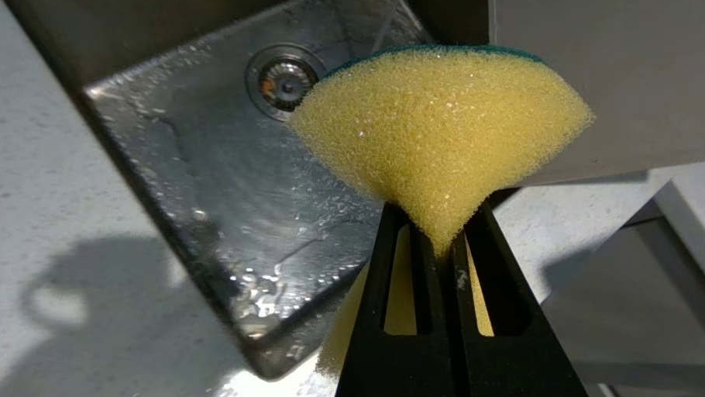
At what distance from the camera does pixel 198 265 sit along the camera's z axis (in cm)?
63.7

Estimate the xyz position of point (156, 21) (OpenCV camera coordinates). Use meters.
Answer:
(-0.232, -0.212, 0.624)

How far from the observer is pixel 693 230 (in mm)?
583

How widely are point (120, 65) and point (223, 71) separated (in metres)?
0.126

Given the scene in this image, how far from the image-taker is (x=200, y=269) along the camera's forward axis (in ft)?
2.089

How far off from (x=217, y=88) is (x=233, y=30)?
0.284 ft

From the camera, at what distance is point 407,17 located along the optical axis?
0.762 metres

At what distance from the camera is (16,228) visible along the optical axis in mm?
400

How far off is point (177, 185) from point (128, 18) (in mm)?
202

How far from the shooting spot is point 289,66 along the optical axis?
0.728m

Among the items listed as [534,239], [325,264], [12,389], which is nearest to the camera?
[12,389]

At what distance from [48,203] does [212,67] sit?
1.150 ft

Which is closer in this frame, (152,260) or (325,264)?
(152,260)

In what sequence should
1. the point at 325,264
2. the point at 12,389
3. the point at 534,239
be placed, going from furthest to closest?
1. the point at 325,264
2. the point at 534,239
3. the point at 12,389

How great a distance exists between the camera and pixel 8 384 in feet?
1.225

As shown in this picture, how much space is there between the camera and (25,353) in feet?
1.249

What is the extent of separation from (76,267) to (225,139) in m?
0.321

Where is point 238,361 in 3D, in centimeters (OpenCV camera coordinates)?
(-9.0, 13.1, 41.0)

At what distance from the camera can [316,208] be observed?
2.296ft

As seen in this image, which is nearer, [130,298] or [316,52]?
[130,298]

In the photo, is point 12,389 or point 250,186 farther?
point 250,186

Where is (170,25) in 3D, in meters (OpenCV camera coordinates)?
(-0.223, -0.215, 0.645)

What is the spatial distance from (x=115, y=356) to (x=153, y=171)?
12.18 inches
